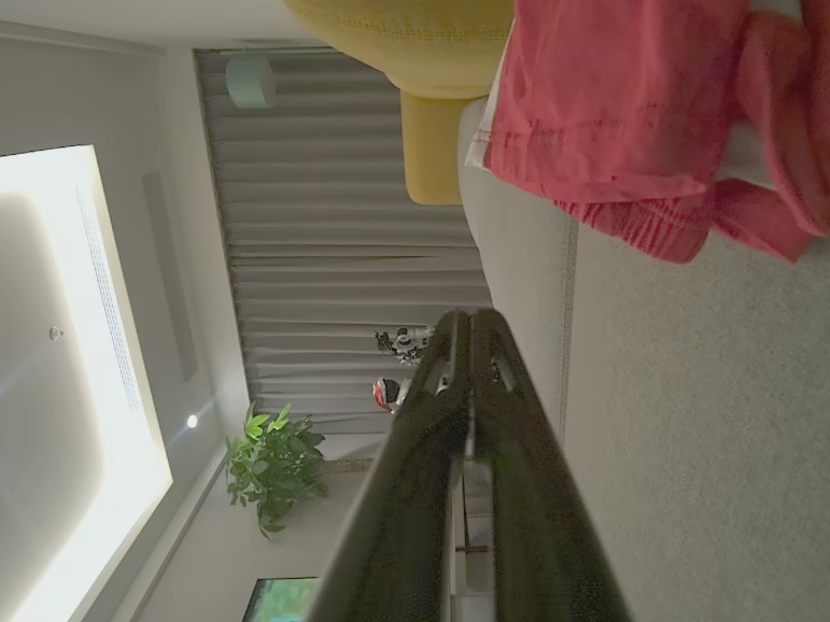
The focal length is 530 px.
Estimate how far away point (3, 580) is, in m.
2.289
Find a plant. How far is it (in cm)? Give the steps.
Position in the image: (272, 458)
Edges: (232, 495), (312, 431)
Apparent span = √((312 - 232)² + (495 - 431)²) = 102 px
True span ≈ 70.8 cm
Depth = focal length · true span / apparent span = 530 · 70.8 / 102 = 367.9 cm
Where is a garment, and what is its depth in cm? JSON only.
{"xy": [655, 57], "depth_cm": 13.4}
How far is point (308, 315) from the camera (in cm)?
415.6
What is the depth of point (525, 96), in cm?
20.3
